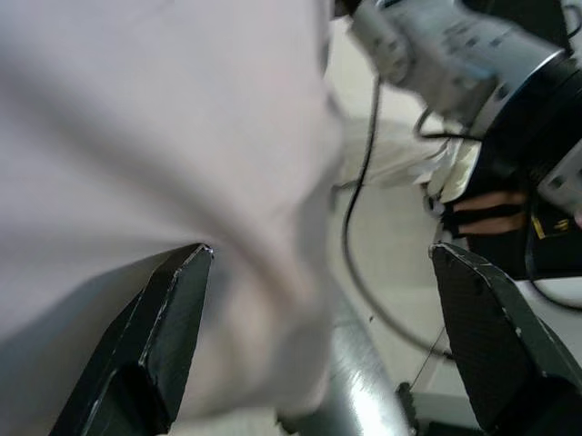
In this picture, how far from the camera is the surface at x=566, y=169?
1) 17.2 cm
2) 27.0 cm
1

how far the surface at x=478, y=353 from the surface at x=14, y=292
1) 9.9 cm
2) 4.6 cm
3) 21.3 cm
1

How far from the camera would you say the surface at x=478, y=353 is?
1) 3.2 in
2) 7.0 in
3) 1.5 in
1

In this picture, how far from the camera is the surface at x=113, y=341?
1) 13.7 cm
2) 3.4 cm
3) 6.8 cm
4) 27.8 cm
3

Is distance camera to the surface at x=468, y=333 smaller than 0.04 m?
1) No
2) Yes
1

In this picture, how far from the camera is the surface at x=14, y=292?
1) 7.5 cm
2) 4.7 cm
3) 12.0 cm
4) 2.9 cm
1

